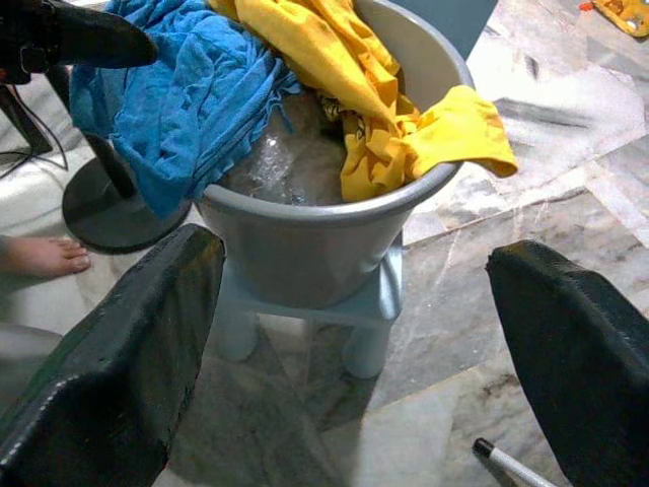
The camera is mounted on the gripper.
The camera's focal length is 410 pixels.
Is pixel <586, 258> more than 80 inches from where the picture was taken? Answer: No
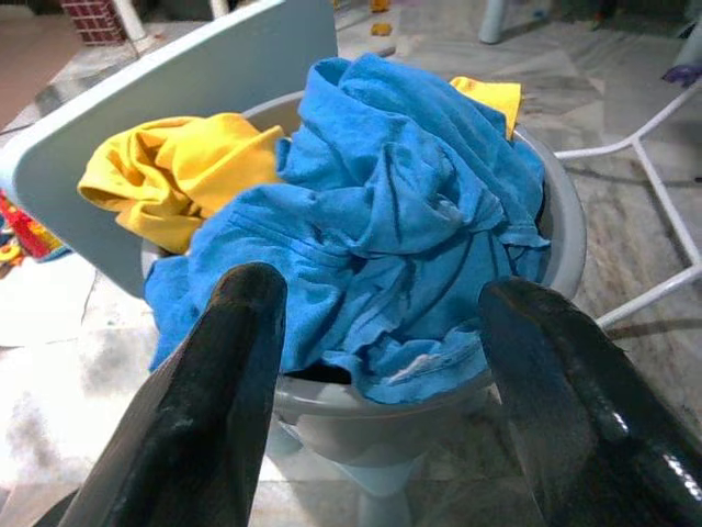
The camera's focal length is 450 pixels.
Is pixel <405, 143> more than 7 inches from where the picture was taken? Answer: Yes
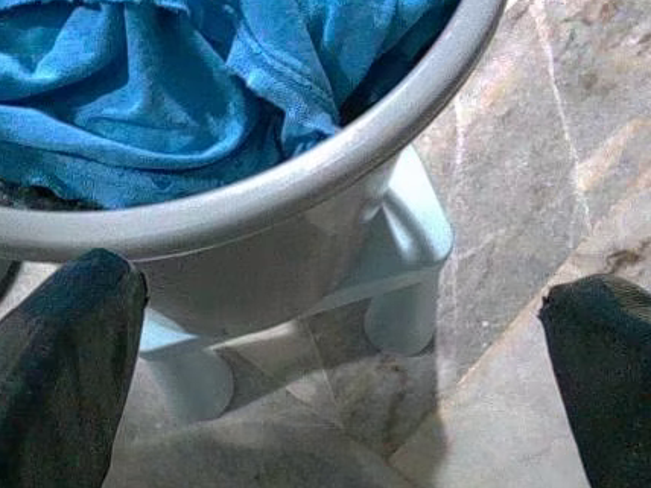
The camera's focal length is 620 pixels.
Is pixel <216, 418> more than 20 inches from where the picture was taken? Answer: Yes
